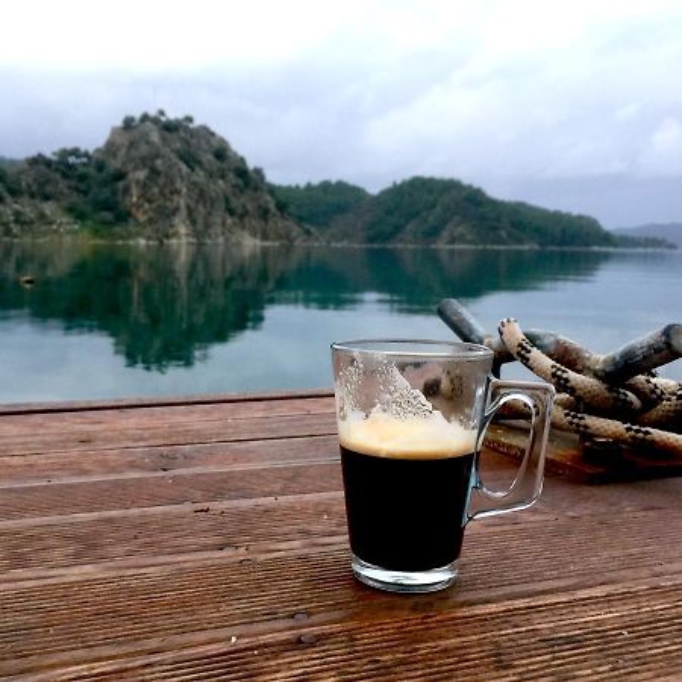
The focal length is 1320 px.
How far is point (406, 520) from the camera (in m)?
0.580
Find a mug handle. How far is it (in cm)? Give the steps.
Location: (532, 453)
Endpoints: (503, 513), (529, 382)
Span in pixels = √((529 - 503)² + (513 - 382)²) = 134 px
Physical span ≈ 6.1 cm
Distance from the camera = focal length × physical span / span in pixels = 1320 × 6.1 / 134 = 60.1 cm
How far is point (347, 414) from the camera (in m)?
0.598
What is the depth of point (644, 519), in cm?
70.7
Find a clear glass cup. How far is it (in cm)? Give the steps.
Location: (423, 455)
Endpoints: (405, 591), (438, 343)
Span in pixels = √((438 - 405)² + (591 - 343)²) = 250 px
Physical span ≈ 11.1 cm
Distance from the camera = focal length × physical span / span in pixels = 1320 × 11.1 / 250 = 58.6 cm
